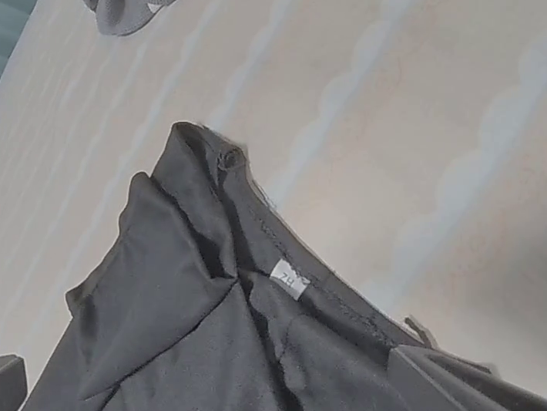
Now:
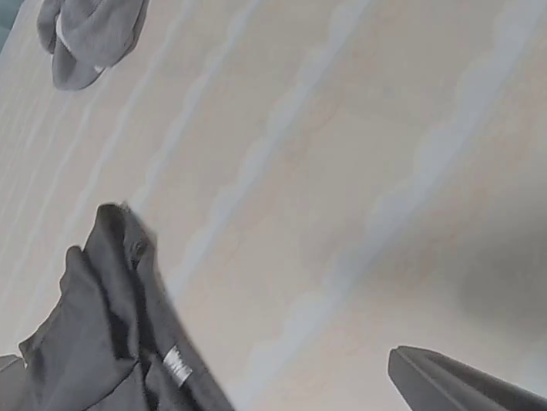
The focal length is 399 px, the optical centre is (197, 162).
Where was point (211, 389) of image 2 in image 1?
[341, 295]
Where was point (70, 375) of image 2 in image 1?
[135, 319]
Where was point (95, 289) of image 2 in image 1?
[171, 212]
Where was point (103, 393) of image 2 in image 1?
[185, 330]
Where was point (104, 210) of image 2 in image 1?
[178, 128]
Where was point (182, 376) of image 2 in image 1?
[299, 288]
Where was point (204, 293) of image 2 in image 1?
[321, 189]
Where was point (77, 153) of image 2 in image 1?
[130, 93]
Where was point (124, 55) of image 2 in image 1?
out of view
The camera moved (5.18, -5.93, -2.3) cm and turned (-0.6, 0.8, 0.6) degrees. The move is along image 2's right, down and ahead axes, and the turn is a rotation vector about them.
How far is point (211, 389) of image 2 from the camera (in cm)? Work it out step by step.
Same point in image 1: (341, 295)
Lens distortion: too large to triangulate
Depth ~ 18.3 cm
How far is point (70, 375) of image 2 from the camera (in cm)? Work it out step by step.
Same point in image 1: (135, 319)
Lens distortion: too large to triangulate
Depth ~ 26.2 cm
